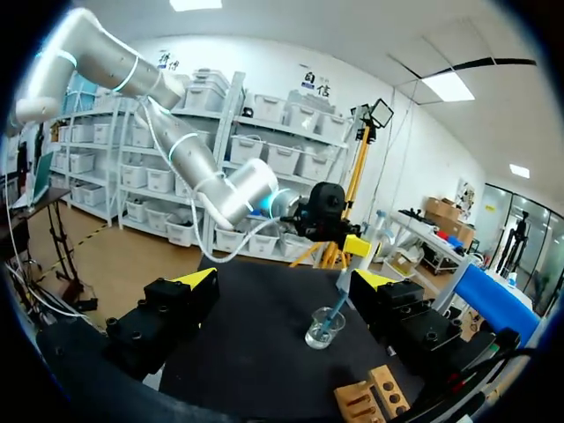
please estimate depth for the spot at pixel (x=282, y=250)
(Unit: m) Tell me briefly.
Roughly 1.93m from the viewpoint.

What's the camera depth reading for the spot at pixel (x=425, y=247)? (Unit: m) Answer in a sentence.
It's roughly 2.54m from the lens.

Has the spot at pixel (x=369, y=269) got more than 1m of space between it and the camera? Reply YES or NO.
YES.

From this vantage point, how far off is the spot at pixel (x=319, y=70)? (Unit: m) Tell me briefly.
1.87m from the camera.

Is the spot at pixel (x=374, y=179) nearer the camera than the spot at pixel (x=270, y=117) is? Reply YES or NO.
NO.

Could you estimate how far the spot at pixel (x=260, y=107) is from the camera? (Unit: m) Answer in a sentence.
It's about 1.45m away.

